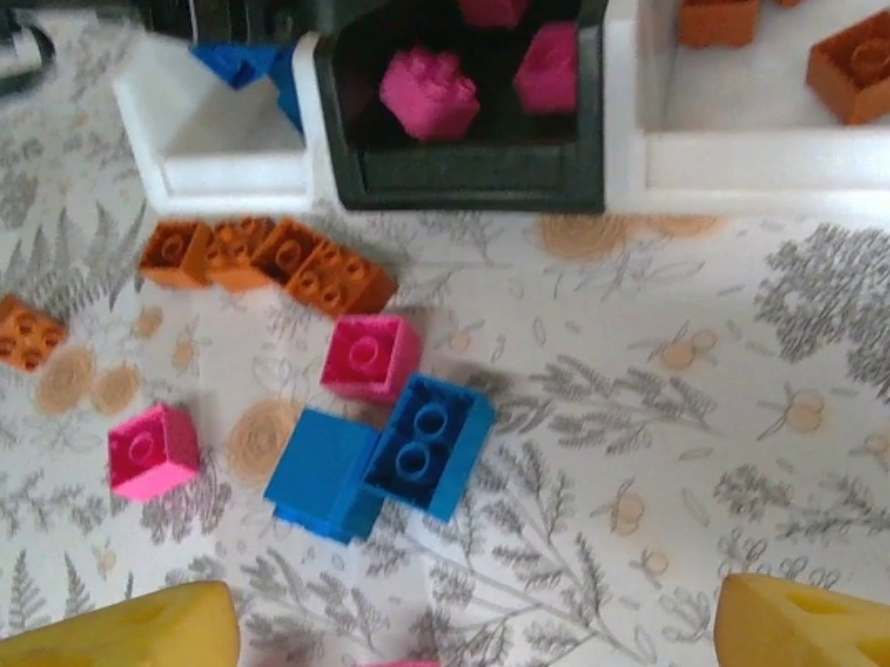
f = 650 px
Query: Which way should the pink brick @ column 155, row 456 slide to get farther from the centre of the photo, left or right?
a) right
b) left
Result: b
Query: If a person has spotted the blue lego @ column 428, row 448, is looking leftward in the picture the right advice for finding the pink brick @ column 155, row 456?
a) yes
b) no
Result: a
